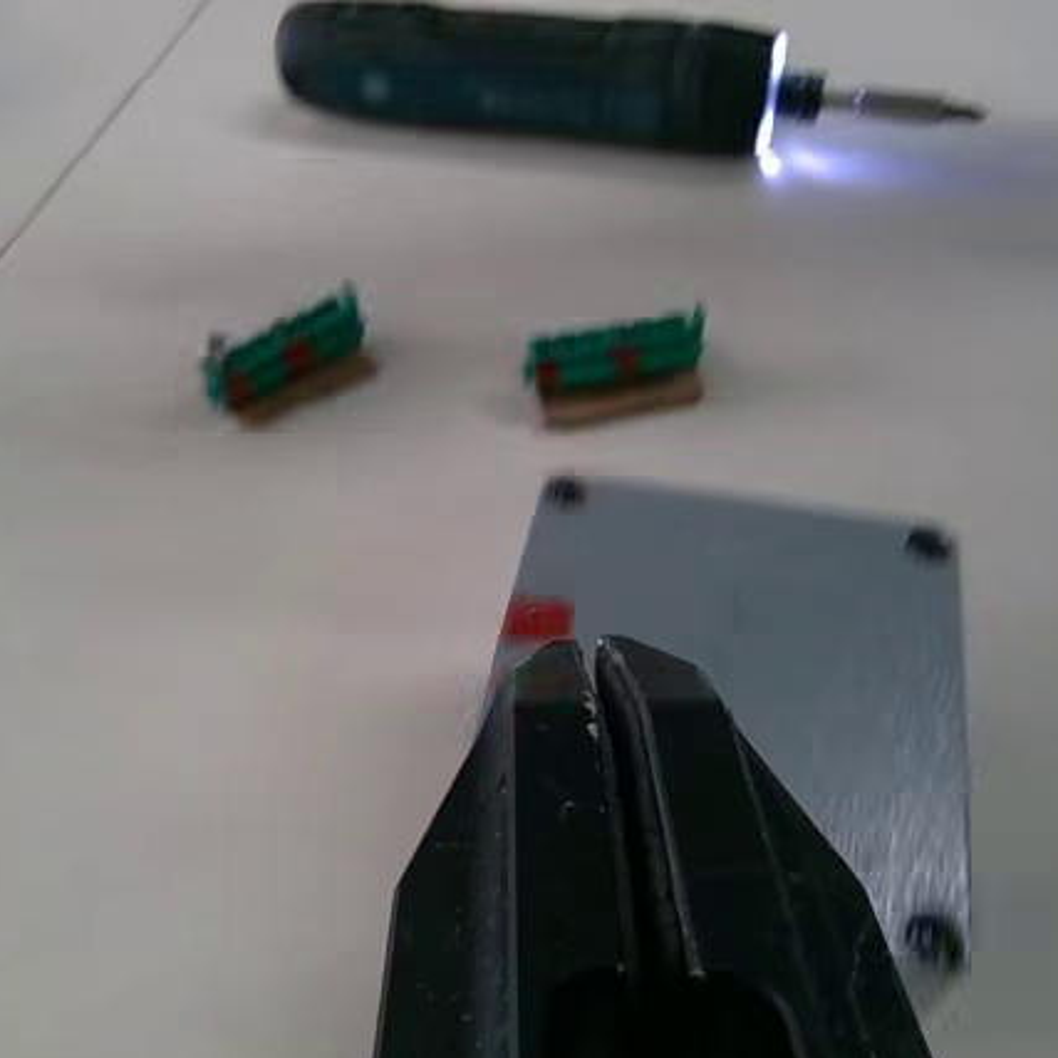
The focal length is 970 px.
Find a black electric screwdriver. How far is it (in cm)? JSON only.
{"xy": [635, 80], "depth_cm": 29.7}
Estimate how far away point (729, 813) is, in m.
0.066
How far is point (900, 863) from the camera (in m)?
0.132
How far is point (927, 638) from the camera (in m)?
0.155
